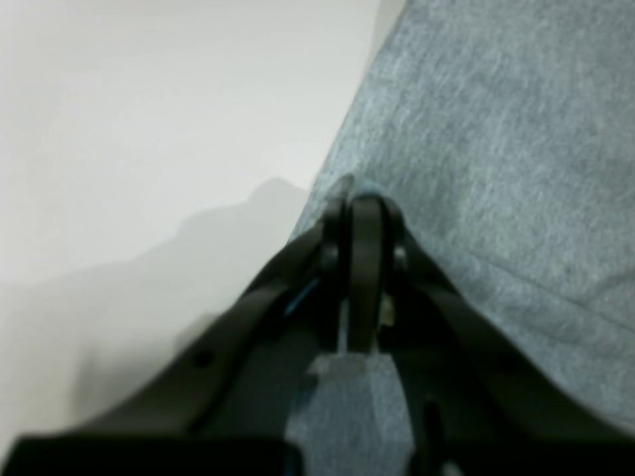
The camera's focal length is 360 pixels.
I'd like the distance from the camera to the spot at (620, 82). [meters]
0.187 m from the camera.
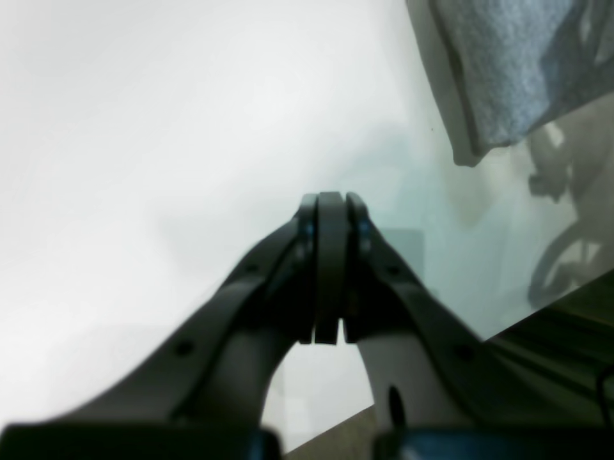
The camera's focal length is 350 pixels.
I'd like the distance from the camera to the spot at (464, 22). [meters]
0.147 m from the camera.
